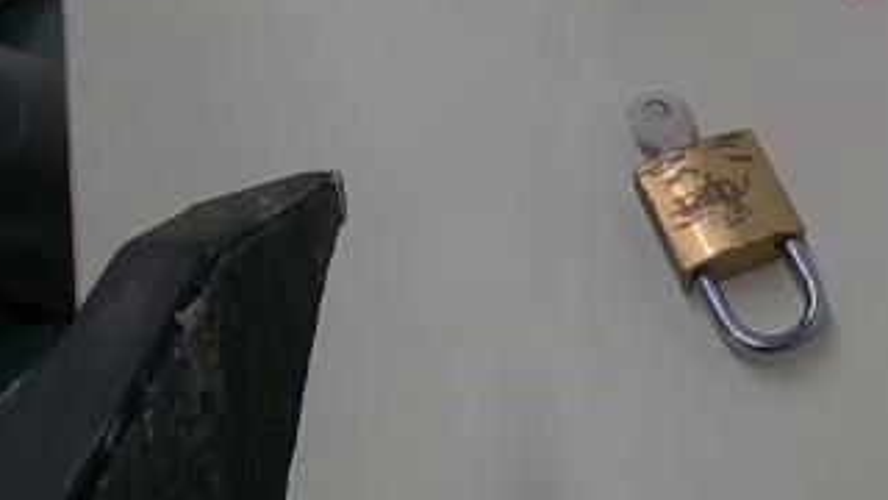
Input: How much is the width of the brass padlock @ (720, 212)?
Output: 2.4 centimeters
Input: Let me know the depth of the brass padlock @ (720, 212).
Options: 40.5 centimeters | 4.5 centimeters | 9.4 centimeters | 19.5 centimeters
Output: 19.5 centimeters
